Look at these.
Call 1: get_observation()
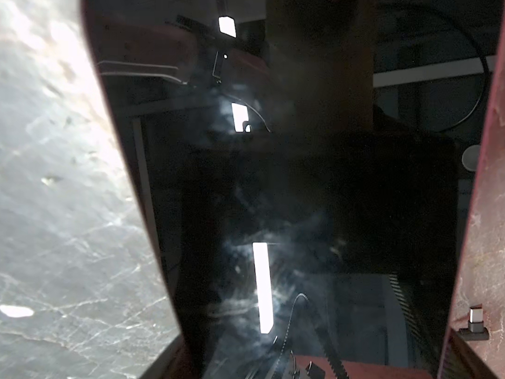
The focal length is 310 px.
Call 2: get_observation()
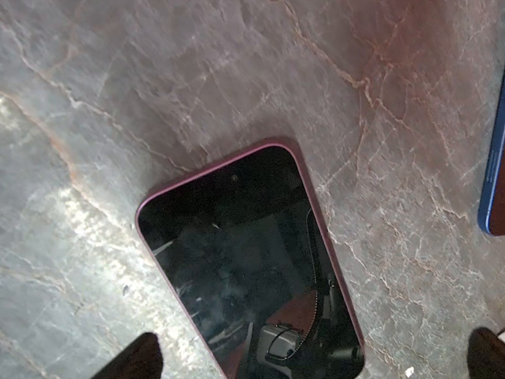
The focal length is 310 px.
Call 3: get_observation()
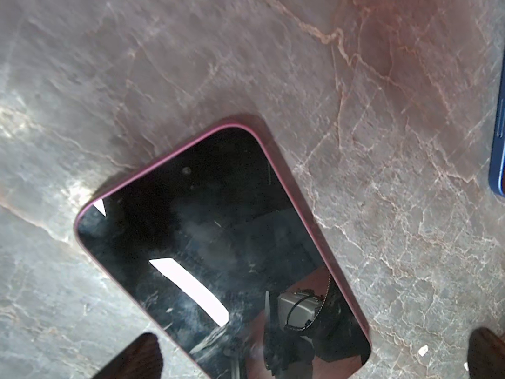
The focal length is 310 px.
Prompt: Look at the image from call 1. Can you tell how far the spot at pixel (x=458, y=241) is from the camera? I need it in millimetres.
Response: 66 mm.

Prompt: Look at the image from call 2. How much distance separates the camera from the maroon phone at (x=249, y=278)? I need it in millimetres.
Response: 158 mm.

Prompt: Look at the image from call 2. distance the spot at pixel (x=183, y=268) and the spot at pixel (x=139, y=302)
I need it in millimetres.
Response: 29 mm.

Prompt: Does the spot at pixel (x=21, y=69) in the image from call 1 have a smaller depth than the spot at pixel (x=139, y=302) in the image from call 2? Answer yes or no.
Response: Yes.

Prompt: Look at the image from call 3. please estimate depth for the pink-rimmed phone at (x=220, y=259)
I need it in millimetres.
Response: 137 mm.

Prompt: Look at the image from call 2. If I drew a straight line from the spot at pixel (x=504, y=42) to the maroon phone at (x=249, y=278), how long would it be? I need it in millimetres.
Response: 185 mm.

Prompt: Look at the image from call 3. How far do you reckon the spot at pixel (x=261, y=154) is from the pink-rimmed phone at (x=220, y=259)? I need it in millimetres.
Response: 45 mm.

